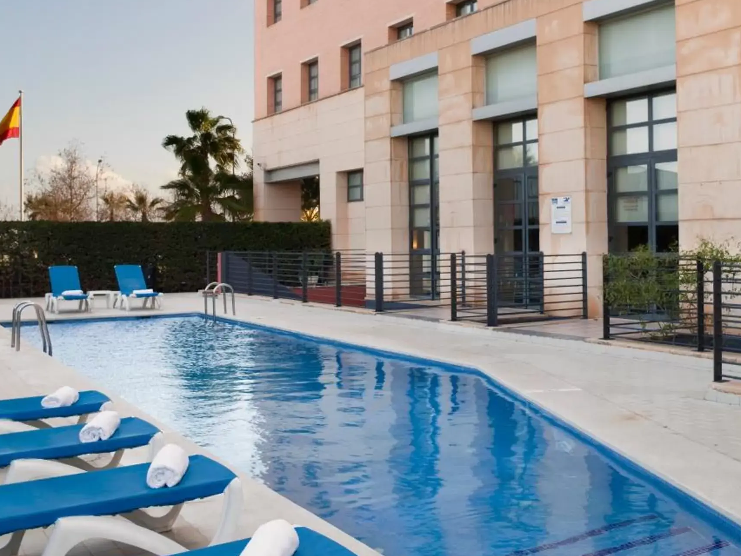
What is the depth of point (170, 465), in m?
4.684
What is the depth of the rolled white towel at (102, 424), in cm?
568.8
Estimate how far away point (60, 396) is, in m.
6.832
